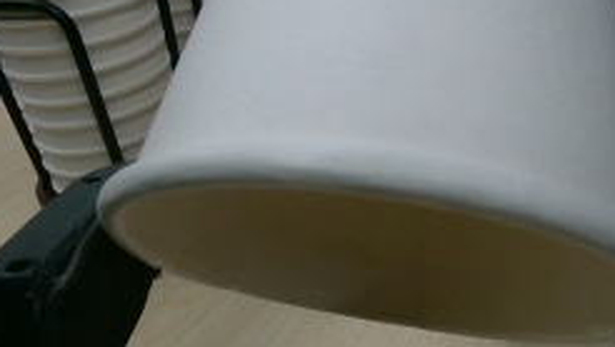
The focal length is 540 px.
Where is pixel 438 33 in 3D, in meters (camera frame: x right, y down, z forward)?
(0.014, -0.015, 0.058)

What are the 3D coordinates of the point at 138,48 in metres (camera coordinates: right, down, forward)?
(-0.088, -0.065, 0.282)

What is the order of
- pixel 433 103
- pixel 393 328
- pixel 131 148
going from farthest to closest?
1. pixel 131 148
2. pixel 393 328
3. pixel 433 103

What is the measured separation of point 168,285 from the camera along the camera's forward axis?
265mm

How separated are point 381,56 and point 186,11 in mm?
305

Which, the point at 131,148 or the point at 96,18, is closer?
the point at 96,18

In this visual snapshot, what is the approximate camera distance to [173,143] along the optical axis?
0.204 feet

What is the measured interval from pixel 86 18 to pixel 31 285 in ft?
0.723

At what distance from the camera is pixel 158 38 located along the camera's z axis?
29.6 cm

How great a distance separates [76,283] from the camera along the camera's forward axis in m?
0.074

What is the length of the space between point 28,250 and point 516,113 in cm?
6.3

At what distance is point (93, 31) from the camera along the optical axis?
0.261m

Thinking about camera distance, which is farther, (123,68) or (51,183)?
(51,183)

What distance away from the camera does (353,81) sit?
0.184 ft

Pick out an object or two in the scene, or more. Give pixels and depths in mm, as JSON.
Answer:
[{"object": "cup", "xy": [411, 76], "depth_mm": 56}]

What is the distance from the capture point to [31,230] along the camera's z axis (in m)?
0.077

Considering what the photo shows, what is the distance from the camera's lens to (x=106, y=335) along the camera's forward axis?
0.271ft

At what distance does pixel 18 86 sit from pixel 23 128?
0.033 m
